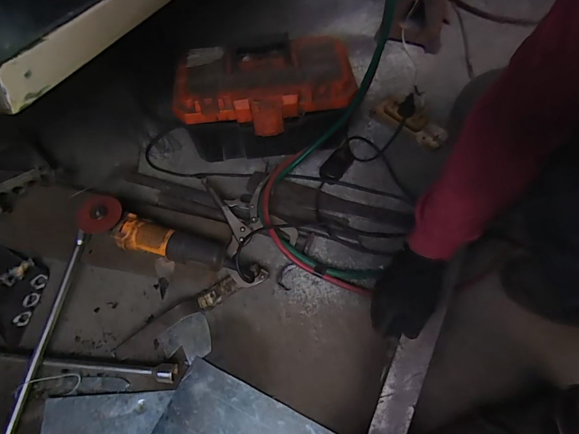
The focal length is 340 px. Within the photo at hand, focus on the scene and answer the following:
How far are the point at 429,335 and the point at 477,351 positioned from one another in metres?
0.176

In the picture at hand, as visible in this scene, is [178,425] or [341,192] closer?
[178,425]

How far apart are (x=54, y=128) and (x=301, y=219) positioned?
2.124 feet

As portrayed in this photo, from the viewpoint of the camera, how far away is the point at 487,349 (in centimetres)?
62.3

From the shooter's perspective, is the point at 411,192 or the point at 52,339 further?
the point at 411,192

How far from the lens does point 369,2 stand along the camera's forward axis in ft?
4.120

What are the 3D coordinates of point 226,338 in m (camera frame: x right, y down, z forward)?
(-0.120, 0.230, 0.650)

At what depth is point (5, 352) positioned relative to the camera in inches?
25.14

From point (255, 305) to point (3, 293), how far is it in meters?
0.504

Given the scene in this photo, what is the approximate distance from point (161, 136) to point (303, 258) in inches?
20.39

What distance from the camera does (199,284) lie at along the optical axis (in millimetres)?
698

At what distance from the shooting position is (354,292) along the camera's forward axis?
0.674 m

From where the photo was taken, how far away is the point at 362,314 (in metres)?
0.662

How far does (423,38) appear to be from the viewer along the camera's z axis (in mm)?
1153

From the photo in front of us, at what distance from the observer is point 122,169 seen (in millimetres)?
864

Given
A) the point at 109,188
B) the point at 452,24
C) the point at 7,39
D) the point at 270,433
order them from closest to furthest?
the point at 7,39, the point at 270,433, the point at 109,188, the point at 452,24

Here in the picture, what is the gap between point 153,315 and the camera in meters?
0.676

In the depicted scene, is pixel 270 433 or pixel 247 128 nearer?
pixel 270 433

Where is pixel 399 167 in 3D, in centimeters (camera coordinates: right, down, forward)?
(26.0, -11.6, 80.3)

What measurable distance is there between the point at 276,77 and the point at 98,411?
71.7cm

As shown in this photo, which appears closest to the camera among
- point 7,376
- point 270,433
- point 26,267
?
point 270,433

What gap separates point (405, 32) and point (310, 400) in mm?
1103

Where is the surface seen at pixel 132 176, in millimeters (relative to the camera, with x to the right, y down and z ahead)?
(-383, -98, 839)
